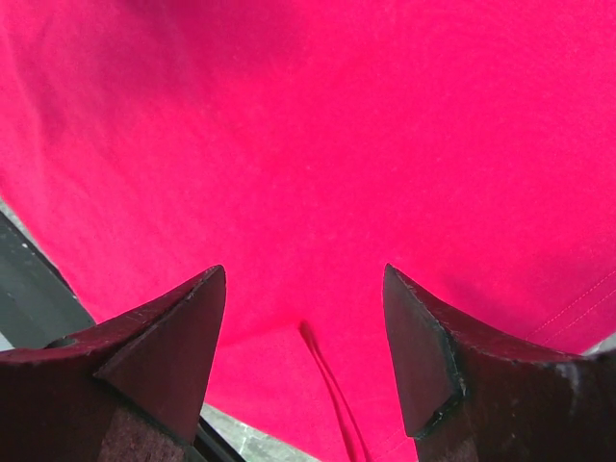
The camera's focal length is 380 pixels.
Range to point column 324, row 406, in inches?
10.2 in
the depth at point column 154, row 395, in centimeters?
8.6 cm
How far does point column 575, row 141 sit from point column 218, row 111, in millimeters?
208 mm
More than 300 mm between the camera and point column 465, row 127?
No
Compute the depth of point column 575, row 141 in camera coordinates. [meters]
0.179 m
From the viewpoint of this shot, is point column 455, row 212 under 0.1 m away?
No
